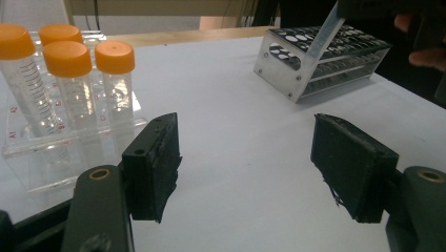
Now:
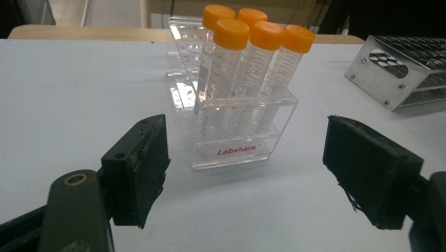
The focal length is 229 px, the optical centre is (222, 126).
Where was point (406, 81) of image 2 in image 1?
[301, 72]
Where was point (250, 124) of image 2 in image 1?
[99, 155]
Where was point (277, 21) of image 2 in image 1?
[213, 14]
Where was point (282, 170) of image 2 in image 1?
hidden
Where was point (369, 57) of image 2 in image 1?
[270, 50]
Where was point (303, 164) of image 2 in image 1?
[189, 180]
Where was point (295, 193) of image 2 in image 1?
[173, 218]
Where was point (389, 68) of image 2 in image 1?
[289, 60]
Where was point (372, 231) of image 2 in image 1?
[254, 243]
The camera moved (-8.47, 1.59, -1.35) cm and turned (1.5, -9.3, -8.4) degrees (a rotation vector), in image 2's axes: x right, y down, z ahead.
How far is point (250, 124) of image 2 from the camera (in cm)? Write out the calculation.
Match in image 1: (99, 155)
Lens distortion: small
Without the rotation = (99, 155) rotated by (-1.5, 9.3, 8.4) degrees = (140, 144)
Disparity in x = 140 - 250 = -110 px
Pixels from centre = 140 - 222 = -82 px
Depth = (focal length * move right - pixels from centre * move ahead) / disparity = (229 * (-8.47) - (-82) * (-1.35)) / (-110) = (-1939.63 - 110.7) / (-110) = -2050.33 / (-110) = 18.6 cm
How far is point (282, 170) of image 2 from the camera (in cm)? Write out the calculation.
Match in image 1: hidden, so can't triangulate
Depth ≈ 21.8 cm
